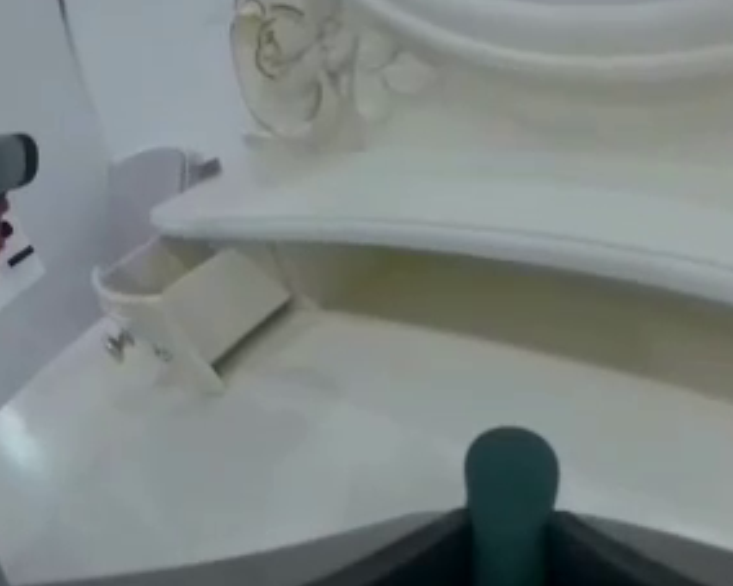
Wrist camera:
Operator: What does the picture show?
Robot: A cream-white piece of furniture with a carved flower decoration, a curved shelf and a small drawer pulled open, with a dark green rounded gripper tip in front.
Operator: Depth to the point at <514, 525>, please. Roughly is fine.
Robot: approx. 86 mm
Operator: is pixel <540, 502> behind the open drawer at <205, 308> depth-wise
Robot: no
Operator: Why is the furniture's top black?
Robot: It isn't black; it's cream-white.
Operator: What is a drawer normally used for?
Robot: It is used for storing small items.
